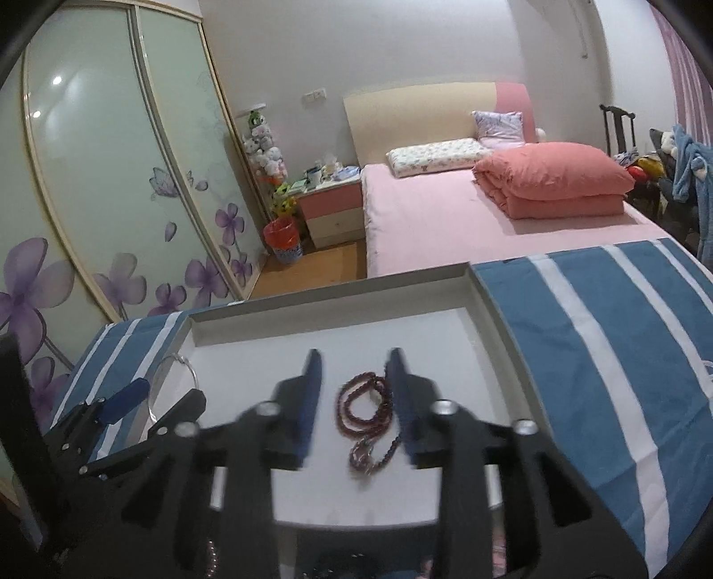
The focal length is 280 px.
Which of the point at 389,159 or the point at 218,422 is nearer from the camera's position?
the point at 218,422

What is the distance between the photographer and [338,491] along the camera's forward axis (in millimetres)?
139

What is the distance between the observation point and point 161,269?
104.3cm

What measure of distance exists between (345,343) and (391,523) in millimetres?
159

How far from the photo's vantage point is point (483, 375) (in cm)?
18.2

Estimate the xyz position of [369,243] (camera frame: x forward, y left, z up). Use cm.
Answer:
(104.5, -5.5, 18.0)

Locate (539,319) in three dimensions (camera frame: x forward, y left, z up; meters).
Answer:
(0.205, -0.166, -0.026)

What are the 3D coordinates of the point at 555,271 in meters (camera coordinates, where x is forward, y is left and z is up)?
(0.242, -0.221, 0.021)

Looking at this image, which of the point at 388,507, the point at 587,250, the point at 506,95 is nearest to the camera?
the point at 388,507

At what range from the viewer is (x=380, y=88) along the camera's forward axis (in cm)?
157.0

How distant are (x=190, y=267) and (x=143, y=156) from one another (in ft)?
2.133

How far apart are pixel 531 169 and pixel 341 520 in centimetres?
111.4

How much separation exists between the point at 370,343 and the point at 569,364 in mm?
173

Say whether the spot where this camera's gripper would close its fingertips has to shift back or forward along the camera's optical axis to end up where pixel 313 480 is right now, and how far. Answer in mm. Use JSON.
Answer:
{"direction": "forward", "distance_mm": 19}

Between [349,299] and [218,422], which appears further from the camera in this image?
[349,299]

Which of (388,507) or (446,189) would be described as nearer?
(388,507)

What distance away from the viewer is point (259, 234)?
2033mm

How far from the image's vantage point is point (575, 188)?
740 mm

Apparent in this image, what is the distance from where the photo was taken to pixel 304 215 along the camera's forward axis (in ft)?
6.107

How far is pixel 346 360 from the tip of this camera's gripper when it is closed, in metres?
0.102

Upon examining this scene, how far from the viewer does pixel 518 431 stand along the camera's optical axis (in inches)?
2.48

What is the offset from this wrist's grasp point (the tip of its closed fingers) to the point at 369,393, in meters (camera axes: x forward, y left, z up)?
(0.067, -0.009, -0.041)

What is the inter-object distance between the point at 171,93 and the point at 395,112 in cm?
149.9

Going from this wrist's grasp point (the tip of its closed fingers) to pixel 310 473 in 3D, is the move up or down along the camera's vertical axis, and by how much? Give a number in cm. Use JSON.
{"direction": "down", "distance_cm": 8.7}

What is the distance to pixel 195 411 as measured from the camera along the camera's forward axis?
0.138 metres

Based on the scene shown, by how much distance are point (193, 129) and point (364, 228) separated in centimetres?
135.8

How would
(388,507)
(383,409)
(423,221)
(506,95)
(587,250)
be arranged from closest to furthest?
(388,507), (383,409), (587,250), (423,221), (506,95)
